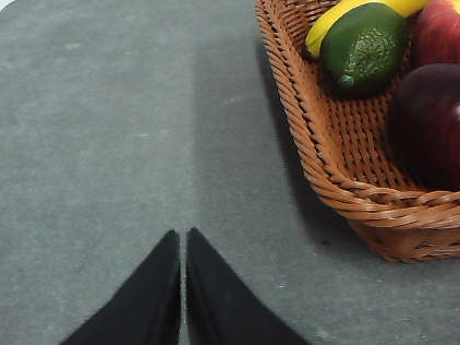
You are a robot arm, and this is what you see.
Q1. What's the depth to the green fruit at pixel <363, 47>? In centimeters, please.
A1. 33.5 centimeters.

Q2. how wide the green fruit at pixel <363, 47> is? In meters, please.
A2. 0.055 meters.

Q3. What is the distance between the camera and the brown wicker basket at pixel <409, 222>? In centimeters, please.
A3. 20.0 centimeters.

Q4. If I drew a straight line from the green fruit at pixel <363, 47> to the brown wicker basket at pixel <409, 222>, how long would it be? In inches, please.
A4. 6.5 inches.

